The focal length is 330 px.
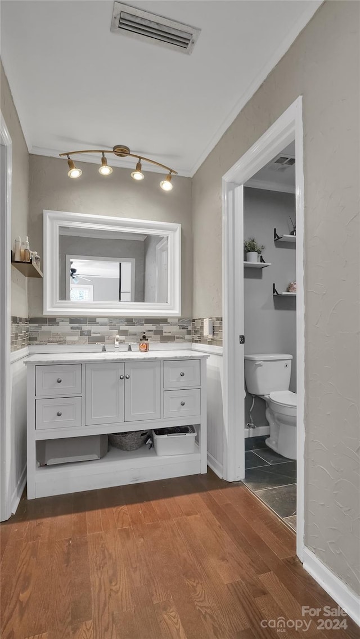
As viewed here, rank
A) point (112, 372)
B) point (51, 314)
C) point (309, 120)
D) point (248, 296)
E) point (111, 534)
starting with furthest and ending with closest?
point (248, 296) → point (51, 314) → point (112, 372) → point (111, 534) → point (309, 120)

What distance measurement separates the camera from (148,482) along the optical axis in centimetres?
222

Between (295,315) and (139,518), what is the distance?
2.22 metres

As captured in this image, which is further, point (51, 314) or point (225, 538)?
point (51, 314)

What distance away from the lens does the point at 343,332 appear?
48.3 inches

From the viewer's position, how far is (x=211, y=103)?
6.82 ft

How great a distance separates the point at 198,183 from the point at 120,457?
224 cm

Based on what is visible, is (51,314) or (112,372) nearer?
(112,372)

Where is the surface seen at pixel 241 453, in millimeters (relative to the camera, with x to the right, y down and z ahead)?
(408, 898, 2225)

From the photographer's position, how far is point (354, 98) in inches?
46.6

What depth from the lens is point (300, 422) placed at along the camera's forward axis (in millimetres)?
1471

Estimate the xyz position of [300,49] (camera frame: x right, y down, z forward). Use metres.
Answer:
(0.54, -1.21, 1.50)

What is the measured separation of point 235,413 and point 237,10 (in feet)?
6.98

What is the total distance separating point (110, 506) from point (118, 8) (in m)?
2.49

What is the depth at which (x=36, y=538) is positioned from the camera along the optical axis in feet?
5.39

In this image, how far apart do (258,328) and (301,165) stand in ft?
5.86

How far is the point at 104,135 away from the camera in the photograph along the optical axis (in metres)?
2.40

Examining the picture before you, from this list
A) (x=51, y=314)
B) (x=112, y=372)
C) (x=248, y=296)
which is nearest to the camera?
(x=112, y=372)

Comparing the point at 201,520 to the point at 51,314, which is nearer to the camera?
the point at 201,520

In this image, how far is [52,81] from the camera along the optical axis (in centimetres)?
188

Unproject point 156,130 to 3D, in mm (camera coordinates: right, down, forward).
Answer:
(-166, -1339, 2359)

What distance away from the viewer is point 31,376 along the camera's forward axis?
6.55ft

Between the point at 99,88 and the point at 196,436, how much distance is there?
2.35 metres
